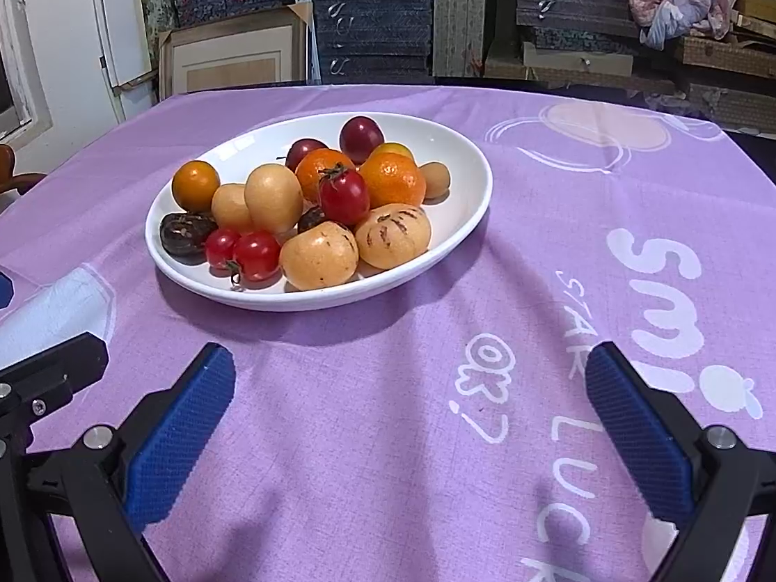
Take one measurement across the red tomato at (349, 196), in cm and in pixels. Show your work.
Real size ≈ 2.8 cm
Endpoints: (319, 196), (369, 196)
Apparent size = 369 − 319 = 50 px
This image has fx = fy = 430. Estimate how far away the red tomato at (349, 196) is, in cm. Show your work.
Depth = focal length × real size ÷ apparent size = 430 × 2.8 ÷ 50 = 24.1 cm
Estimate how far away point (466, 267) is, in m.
0.269
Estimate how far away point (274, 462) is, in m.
0.166
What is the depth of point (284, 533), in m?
0.138
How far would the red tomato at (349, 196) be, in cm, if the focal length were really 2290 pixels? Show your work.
Depth = focal length × real size ÷ apparent size = 2290 × 2.8 ÷ 50 = 128.2 cm
